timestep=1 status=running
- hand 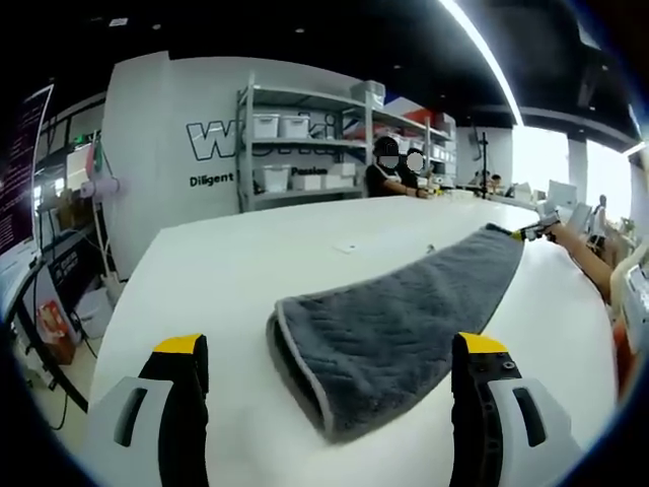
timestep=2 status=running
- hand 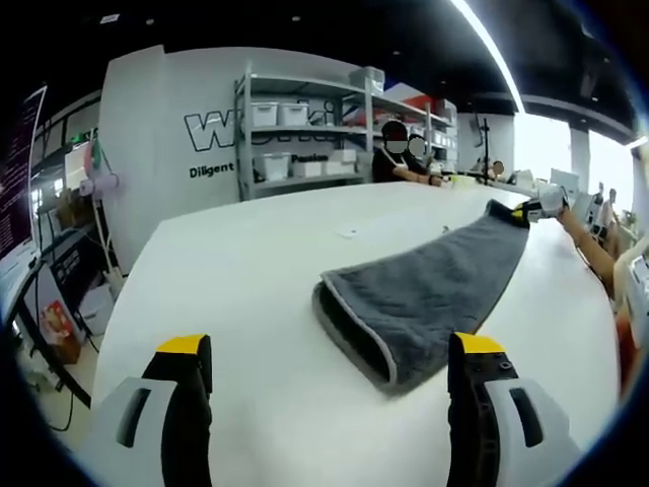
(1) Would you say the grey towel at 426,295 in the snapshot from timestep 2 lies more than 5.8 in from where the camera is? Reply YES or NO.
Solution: YES
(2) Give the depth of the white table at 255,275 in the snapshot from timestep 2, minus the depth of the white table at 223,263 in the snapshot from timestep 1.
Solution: -3.3 in
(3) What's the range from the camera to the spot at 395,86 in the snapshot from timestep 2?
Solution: 130.7 in
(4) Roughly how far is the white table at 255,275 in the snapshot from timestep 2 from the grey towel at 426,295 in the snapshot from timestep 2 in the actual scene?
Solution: 9.3 in
